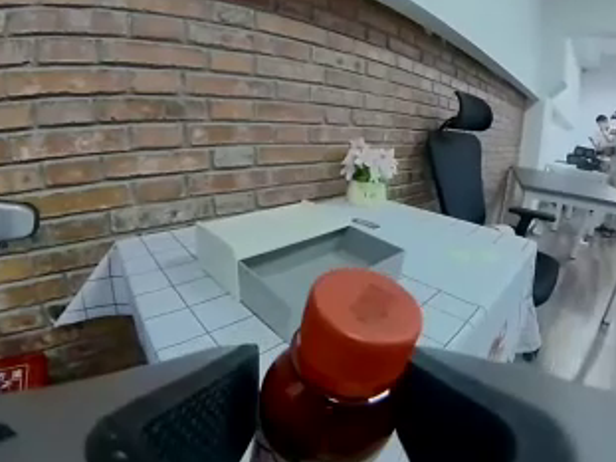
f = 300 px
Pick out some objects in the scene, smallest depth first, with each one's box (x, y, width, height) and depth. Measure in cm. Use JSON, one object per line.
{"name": "gray box", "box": [240, 226, 164, 115], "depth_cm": 45.1}
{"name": "potted white flower", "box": [343, 139, 55, 65], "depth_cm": 87.7}
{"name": "black office chair", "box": [426, 91, 133, 214], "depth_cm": 131.9}

